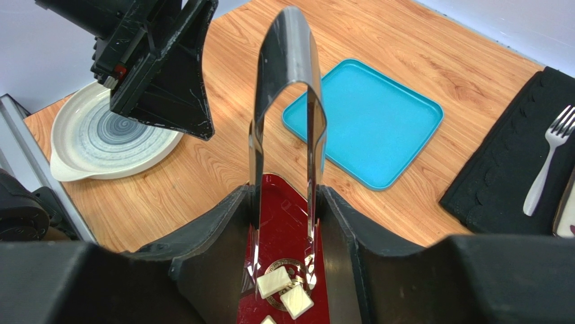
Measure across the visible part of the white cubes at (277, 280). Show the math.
Physical size ≈ 3.5 cm
Endpoints: (258, 289), (288, 275)
Apparent size = √((288 − 258)² + (289 − 275)²) = 33 px
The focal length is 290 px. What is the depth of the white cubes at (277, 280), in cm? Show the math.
Depth = focal length × physical size ÷ apparent size = 290 × 3.5 ÷ 33 = 30.8 cm
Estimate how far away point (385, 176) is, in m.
0.388
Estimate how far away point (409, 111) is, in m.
0.443
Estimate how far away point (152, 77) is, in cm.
18.7
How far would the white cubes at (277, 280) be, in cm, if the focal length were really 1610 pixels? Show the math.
Depth = focal length × physical size ÷ apparent size = 1610 × 3.5 ÷ 33 = 170.8 cm
